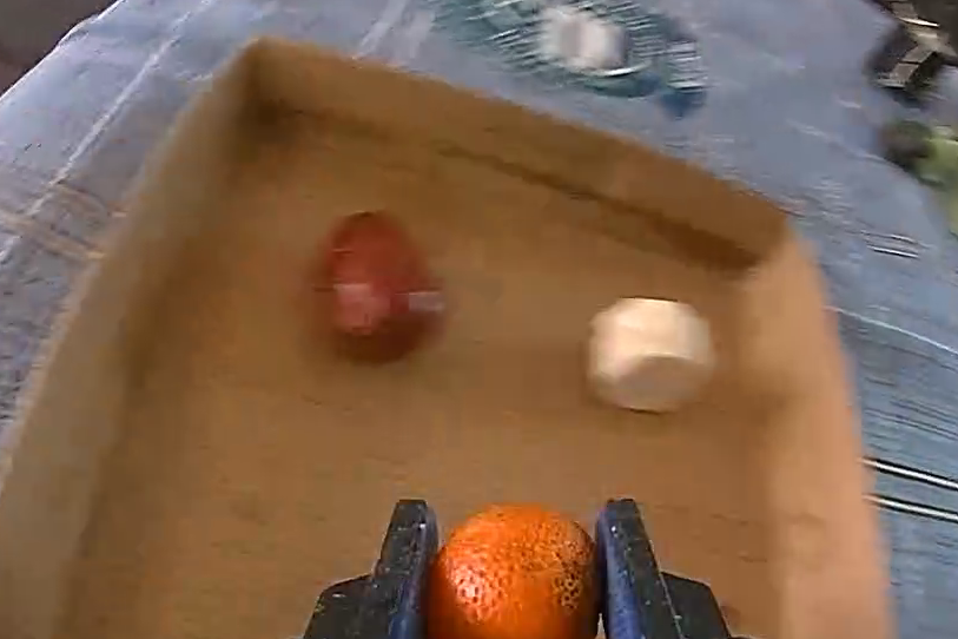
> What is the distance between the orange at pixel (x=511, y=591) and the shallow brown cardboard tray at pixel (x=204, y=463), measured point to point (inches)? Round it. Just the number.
4
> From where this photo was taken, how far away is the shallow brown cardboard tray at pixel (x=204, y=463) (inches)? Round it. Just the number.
6
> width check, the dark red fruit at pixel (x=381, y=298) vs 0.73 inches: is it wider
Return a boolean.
true
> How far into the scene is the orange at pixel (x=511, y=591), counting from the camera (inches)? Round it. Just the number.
4
